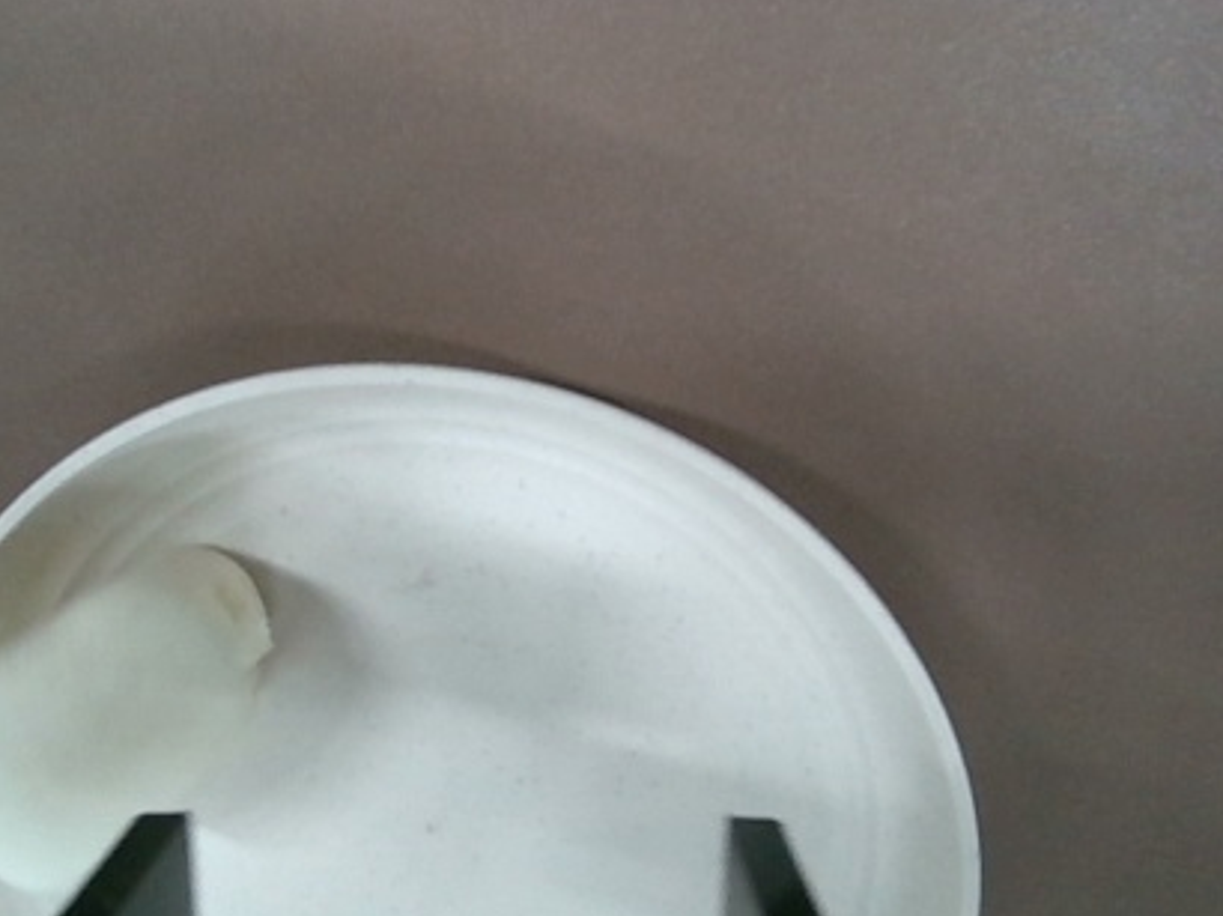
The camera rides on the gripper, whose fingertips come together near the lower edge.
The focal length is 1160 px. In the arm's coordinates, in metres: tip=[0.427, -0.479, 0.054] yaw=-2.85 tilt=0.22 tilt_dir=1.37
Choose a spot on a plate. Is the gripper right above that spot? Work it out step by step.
Plate: at (568, 648)
Where the gripper would land: (504, 713)
Offset right in the picture: about 0.013 m
Offset up in the picture: about 0.014 m
Picture right, in the arm's axes = (cos(yaw), sin(yaw)) = (cos(-2.85), sin(-2.85)) = (-0.958, -0.287)
Picture up, in the arm's axes = (-sin(yaw), cos(yaw)) = (0.287, -0.958)
Move = offset right * picture right + offset up * picture up = 0.013 * (-0.958, -0.287) + 0.014 * (0.287, -0.958) = (-0.008, -0.017) m
Target = tip + move = (0.427, -0.479) + (-0.008, -0.017) = (0.419, -0.496) m
Length of the move = sqrt((-0.008)^2 + (-0.017)^2) = 0.019 m
Lined up (within 0.02 m)? 0.019 < 0.02, so yes
